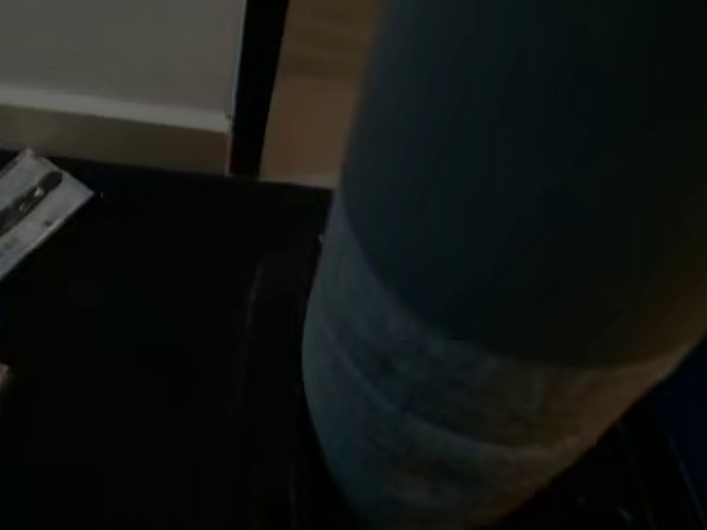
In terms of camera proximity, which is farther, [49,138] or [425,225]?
[49,138]

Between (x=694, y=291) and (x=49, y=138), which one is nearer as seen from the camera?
(x=694, y=291)

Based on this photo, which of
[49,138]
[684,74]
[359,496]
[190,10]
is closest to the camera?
[684,74]

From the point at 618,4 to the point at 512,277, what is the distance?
20 millimetres

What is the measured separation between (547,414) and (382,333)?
0.01 m

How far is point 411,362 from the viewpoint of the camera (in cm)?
6.0

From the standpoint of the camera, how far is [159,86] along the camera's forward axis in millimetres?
679

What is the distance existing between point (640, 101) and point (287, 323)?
4.1 cm

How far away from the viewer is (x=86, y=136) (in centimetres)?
73.0

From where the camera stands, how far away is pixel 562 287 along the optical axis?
5.4 cm

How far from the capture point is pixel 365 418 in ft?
0.21

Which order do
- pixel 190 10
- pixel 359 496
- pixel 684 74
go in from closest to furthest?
pixel 684 74 < pixel 359 496 < pixel 190 10

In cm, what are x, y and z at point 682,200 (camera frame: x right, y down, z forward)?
(2.1, -0.4, 5.0)

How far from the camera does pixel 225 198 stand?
2.552ft

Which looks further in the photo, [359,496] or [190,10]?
[190,10]

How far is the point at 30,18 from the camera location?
0.60 m

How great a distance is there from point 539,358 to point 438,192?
0.047 feet

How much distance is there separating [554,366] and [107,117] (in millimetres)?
703

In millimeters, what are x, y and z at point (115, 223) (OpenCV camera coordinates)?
(-226, -40, 743)

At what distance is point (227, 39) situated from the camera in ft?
2.05

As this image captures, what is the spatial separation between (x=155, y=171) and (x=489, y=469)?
747 millimetres

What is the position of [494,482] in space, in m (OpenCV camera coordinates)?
(0.011, 0.018, 0.066)

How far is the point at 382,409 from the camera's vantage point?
62 mm
